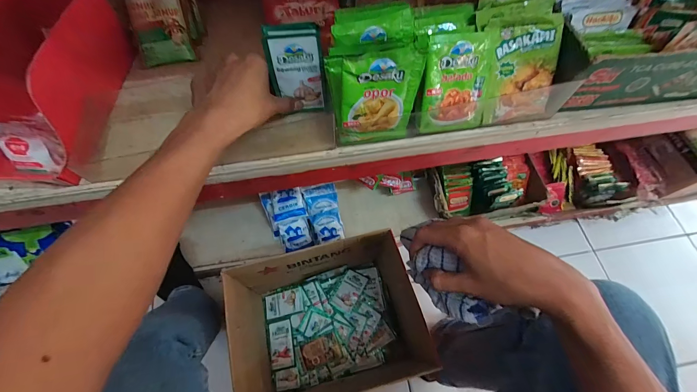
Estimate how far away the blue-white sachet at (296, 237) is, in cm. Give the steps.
Endpoints: (289, 219), (298, 250)
Real size ≈ 8.0 cm
Apparent size = √((298 - 289)² + (250 - 219)²) = 32 px
Focal length ≈ 300 px
Depth = focal length · real size / apparent size = 300 · 8.0 / 32 = 75.0 cm
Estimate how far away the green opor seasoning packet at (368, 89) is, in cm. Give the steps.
Endpoints: (324, 67), (424, 67)
Real size ≈ 11.6 cm
Apparent size = 424 - 324 = 100 px
Depth = focal length · real size / apparent size = 300 · 11.6 / 100 = 34.8 cm
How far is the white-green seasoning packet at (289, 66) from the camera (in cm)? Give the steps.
Endpoints: (291, 23), (299, 110)
Real size ≈ 11.1 cm
Apparent size = √((299 - 291)² + (110 - 23)²) = 87 px
Depth = focal length · real size / apparent size = 300 · 11.1 / 87 = 38.3 cm
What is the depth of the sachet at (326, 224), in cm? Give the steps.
Endpoints: (323, 211), (331, 241)
Real size ≈ 7.7 cm
Apparent size = √((331 - 323)² + (241 - 211)²) = 31 px
Depth = focal length · real size / apparent size = 300 · 7.7 / 31 = 74.5 cm
